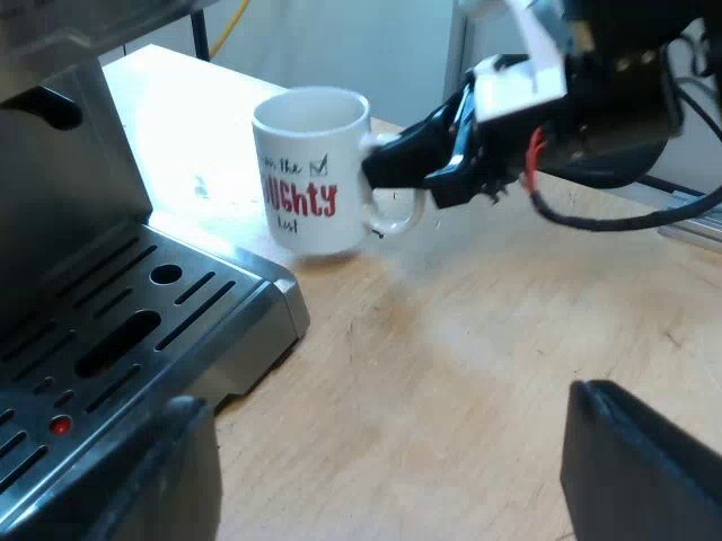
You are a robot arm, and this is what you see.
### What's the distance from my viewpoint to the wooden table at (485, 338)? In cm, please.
47

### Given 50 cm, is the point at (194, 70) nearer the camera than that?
No

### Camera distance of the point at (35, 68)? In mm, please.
240

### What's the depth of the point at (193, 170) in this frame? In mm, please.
609

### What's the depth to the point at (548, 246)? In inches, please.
22

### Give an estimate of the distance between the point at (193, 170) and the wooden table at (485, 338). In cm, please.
31

